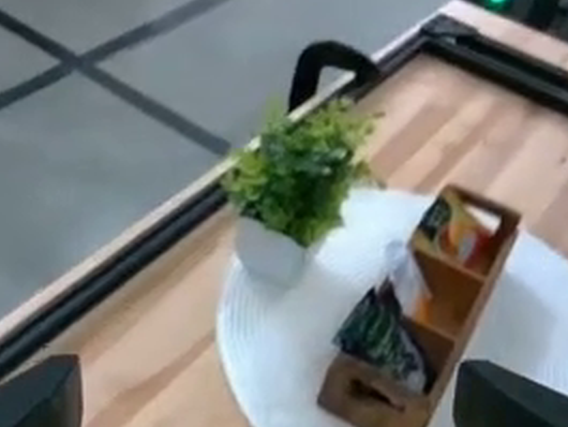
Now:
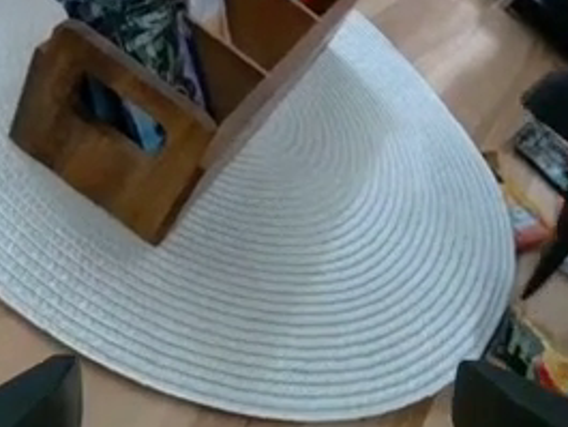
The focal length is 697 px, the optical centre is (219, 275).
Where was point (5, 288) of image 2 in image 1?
out of view
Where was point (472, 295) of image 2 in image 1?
out of view
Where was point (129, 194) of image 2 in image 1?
out of view
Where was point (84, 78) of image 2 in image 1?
[355, 380]
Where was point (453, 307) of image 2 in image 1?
out of view
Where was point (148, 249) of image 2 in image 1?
out of view
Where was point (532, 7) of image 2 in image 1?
out of view
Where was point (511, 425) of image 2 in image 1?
on the gripper
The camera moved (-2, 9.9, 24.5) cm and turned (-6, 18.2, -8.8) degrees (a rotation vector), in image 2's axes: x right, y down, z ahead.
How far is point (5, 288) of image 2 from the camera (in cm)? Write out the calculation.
Same point in image 1: out of view, so can't triangulate
Depth ≈ 25.4 cm
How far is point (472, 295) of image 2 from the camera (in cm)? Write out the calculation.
Same point in image 1: out of view, so can't triangulate
Depth ≈ 37.4 cm
